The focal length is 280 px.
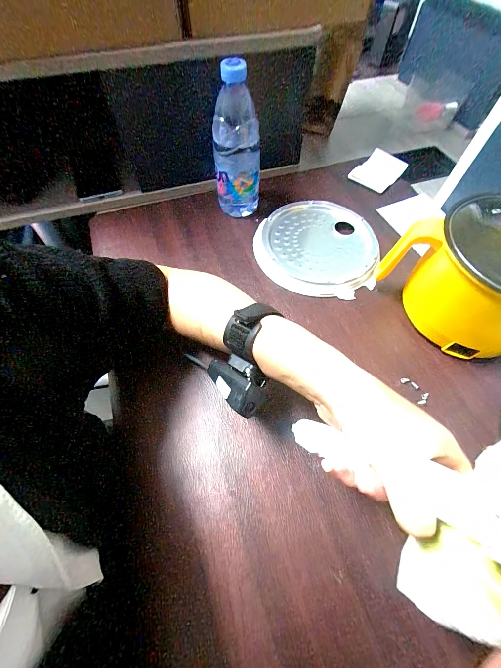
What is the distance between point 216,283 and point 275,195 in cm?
38.5

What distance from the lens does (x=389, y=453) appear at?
7.23 inches

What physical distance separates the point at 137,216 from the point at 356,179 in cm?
42.7

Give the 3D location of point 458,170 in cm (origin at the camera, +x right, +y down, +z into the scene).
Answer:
(34.9, -27.4, 47.0)

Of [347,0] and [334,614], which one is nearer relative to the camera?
[334,614]

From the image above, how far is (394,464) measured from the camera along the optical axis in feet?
0.592

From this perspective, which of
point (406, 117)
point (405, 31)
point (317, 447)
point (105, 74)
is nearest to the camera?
point (317, 447)

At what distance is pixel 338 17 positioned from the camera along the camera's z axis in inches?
17.63

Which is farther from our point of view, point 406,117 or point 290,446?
point 406,117

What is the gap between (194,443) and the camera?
313 mm

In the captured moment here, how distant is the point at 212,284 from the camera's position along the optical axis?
30.2cm

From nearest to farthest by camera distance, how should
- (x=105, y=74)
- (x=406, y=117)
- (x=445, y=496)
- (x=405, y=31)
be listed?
(x=445, y=496), (x=105, y=74), (x=406, y=117), (x=405, y=31)

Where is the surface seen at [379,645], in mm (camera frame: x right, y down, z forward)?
(107, 259, 233)

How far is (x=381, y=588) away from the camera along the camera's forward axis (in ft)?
0.827

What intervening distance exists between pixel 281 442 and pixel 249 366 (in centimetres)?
11.1

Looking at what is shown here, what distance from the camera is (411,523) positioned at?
6.43 inches

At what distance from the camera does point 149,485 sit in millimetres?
293

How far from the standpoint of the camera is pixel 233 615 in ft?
0.807

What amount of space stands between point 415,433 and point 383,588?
177mm

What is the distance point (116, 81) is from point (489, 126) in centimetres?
53.1

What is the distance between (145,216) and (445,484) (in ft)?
1.885

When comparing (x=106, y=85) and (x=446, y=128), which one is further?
(x=446, y=128)

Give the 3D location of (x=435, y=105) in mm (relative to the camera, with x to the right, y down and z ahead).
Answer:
(415, -513, 629)
